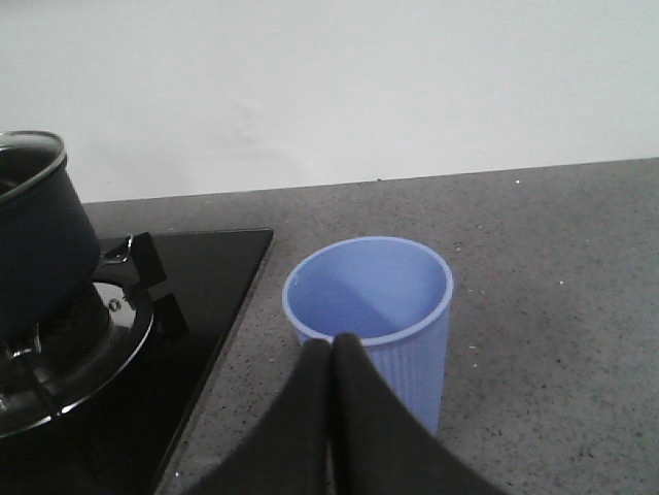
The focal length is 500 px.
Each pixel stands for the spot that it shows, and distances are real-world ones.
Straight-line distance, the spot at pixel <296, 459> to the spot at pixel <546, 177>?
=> roughly 50.9 cm
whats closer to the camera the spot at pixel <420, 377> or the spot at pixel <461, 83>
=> the spot at pixel <420, 377>
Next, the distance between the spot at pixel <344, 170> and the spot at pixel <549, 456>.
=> roughly 37.8 cm
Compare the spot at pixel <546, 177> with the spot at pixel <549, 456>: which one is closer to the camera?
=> the spot at pixel <549, 456>
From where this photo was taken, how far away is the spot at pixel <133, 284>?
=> roughly 42.4 cm
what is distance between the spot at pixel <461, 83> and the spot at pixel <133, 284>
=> roughly 36.4 cm
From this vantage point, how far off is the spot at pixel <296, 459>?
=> roughly 6.2 cm
